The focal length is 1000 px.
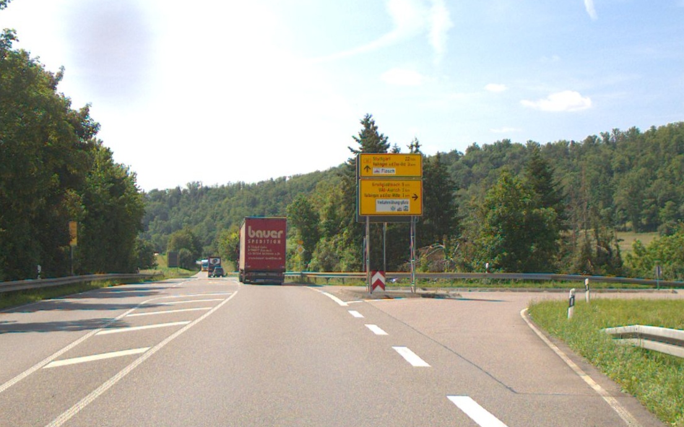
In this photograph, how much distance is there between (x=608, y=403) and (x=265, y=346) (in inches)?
278

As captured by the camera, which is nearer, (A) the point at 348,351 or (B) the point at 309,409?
(B) the point at 309,409

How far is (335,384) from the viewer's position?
38.4ft

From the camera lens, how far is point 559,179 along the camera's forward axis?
258 feet

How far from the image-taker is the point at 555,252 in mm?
66655

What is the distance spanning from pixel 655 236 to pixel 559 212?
7.44 m

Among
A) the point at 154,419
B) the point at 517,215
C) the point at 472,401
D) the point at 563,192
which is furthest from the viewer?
the point at 563,192

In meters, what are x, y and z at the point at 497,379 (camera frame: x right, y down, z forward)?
(1.94, 1.97, 12.47)

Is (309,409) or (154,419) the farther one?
(309,409)

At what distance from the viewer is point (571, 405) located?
10.4 metres

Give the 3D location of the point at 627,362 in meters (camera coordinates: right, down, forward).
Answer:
(3.59, 1.79, 12.70)

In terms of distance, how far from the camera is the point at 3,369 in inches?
521

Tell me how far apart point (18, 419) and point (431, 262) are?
59.6 m

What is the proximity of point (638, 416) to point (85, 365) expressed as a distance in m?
7.30

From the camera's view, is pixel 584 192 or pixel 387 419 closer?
pixel 387 419

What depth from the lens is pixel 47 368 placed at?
43.4ft

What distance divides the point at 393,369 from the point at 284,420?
4341 millimetres

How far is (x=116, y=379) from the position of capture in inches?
469

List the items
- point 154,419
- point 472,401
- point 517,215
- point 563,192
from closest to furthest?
point 154,419 → point 472,401 → point 517,215 → point 563,192

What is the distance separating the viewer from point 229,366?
13353 millimetres

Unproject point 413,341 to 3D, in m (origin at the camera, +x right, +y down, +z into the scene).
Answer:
(1.27, 2.19, 17.82)

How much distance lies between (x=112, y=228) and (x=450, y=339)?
60135 mm

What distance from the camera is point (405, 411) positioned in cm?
979
